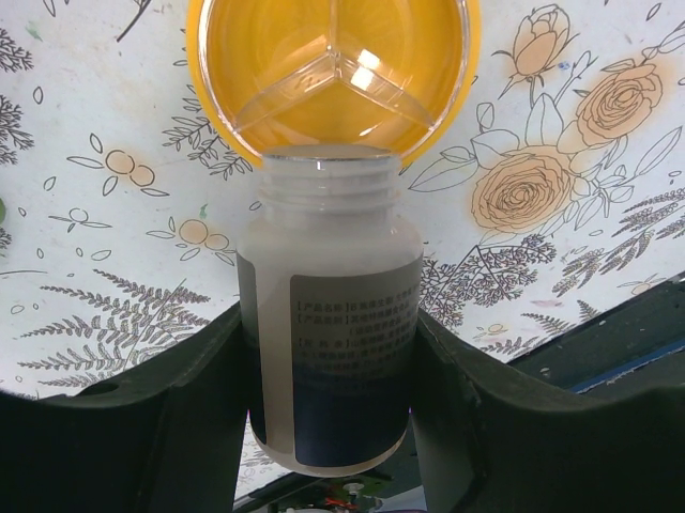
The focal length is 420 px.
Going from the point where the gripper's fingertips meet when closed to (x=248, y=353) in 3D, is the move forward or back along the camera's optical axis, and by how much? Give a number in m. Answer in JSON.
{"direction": "back", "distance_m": 0.034}

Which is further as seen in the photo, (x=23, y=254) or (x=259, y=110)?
(x=23, y=254)

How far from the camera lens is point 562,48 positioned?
0.12 m

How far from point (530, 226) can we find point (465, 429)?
124mm

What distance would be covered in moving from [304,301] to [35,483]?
0.06 metres

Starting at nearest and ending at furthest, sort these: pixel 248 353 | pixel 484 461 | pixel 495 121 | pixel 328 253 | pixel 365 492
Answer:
1. pixel 484 461
2. pixel 328 253
3. pixel 248 353
4. pixel 495 121
5. pixel 365 492

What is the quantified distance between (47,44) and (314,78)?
0.07 meters

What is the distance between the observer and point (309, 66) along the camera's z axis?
0.12m

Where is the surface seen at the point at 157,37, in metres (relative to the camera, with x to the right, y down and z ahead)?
(-0.048, -0.061, 0.114)

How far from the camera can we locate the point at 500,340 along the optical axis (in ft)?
0.77

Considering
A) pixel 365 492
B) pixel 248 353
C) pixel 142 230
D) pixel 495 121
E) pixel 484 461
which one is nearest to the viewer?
pixel 484 461

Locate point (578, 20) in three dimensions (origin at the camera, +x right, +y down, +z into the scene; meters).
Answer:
(0.070, -0.068, 0.118)

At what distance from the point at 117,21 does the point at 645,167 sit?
0.18m

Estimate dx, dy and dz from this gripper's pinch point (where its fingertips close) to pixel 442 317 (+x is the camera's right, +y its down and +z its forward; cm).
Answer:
(5.7, 1.2, 6.6)

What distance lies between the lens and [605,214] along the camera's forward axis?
0.17m

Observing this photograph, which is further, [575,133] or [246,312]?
[575,133]

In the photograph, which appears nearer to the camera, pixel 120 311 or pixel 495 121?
pixel 495 121

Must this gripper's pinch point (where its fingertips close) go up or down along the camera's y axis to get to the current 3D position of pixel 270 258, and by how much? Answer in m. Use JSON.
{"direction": "up", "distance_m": 0.018}

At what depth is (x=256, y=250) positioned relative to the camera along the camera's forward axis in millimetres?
99

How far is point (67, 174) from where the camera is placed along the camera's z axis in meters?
0.14

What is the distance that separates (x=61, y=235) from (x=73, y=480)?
0.451 ft

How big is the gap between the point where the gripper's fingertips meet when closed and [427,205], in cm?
5.6

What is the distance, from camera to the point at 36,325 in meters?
0.20

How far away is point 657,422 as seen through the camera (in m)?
0.03

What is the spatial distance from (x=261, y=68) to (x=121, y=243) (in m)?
0.09

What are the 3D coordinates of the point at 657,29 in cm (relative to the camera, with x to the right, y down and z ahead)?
(9.4, -6.7, 12.1)

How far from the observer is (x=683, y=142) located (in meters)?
0.15
